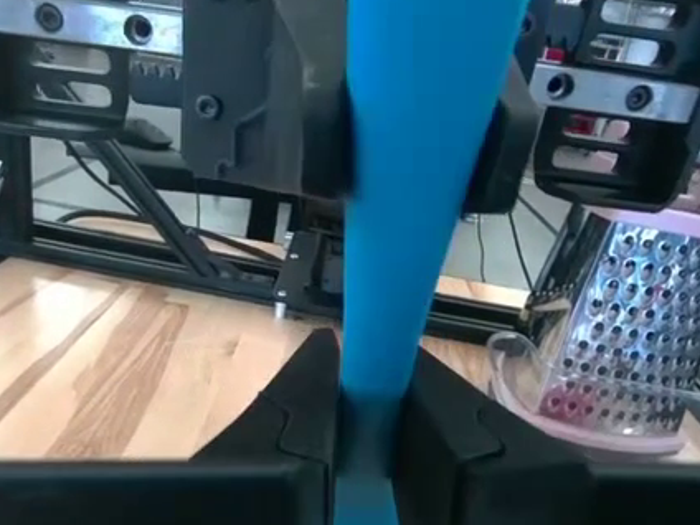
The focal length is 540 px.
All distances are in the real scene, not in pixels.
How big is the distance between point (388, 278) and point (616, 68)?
109 millimetres

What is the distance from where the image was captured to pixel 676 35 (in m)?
0.139

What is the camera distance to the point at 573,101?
0.136 m

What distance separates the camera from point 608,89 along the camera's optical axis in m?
0.136

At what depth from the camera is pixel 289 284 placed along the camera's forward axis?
57.2cm

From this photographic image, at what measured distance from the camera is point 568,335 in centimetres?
43.2

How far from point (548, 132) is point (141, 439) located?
33.3 cm

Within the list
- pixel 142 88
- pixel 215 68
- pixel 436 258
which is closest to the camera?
pixel 436 258

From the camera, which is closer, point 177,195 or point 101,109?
point 101,109

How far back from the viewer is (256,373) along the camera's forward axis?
461 millimetres

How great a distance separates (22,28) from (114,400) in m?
0.336

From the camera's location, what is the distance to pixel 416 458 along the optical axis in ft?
0.242

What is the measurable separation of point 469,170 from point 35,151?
0.616 metres

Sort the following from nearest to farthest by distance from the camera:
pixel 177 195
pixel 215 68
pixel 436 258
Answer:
pixel 436 258
pixel 215 68
pixel 177 195

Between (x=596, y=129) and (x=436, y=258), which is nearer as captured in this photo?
(x=436, y=258)

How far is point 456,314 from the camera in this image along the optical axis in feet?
2.022

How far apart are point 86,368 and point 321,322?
235mm

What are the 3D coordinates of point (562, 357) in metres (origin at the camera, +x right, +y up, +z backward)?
(0.166, -0.075, -0.436)

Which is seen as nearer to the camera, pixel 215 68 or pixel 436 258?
pixel 436 258

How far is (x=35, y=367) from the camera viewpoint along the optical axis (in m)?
0.409

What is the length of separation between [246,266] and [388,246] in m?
0.560

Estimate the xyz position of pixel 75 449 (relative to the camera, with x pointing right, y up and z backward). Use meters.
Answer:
(-0.184, -0.125, -0.342)

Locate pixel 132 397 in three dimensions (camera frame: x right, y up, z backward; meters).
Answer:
(-0.168, -0.104, -0.401)
